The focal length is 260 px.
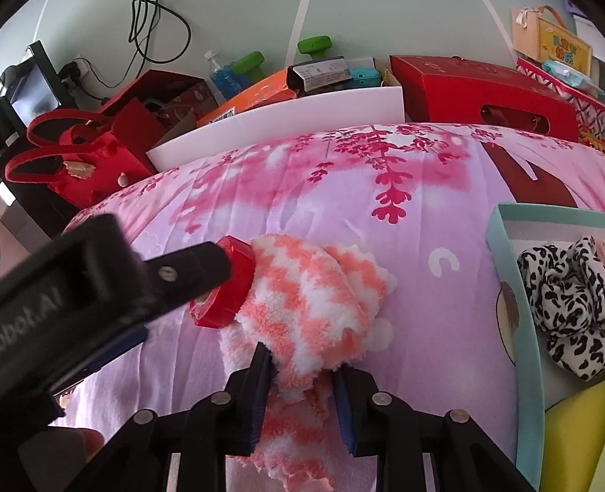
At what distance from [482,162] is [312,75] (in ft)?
0.77

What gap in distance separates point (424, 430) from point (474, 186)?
18.5 cm

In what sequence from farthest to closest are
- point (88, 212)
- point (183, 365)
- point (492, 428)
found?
point (88, 212) > point (183, 365) > point (492, 428)

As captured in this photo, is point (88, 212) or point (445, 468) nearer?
point (445, 468)

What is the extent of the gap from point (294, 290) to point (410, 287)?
2.57 inches

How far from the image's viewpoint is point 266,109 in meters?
0.31

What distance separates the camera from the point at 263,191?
0.23 m

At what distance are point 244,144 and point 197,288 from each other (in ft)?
1.02

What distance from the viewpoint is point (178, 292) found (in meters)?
0.07

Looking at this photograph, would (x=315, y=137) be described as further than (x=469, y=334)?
Yes

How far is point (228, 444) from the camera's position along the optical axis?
0.05m

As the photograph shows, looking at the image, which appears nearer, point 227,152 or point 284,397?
point 284,397

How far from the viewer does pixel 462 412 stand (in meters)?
0.06

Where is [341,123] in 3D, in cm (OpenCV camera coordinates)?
(4.9, -15.8, 30.5)

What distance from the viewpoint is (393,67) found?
0.43 metres

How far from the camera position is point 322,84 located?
12.82 inches

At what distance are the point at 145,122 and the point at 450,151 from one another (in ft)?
1.53

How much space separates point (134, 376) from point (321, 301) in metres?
0.14

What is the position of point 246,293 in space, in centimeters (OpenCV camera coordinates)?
(-2.8, 2.3, 12.7)

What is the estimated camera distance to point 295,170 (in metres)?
0.24

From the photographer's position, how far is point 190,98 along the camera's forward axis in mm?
493

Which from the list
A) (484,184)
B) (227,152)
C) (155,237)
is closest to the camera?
(484,184)

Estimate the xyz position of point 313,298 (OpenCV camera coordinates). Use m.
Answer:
(0.004, 0.021, 0.104)
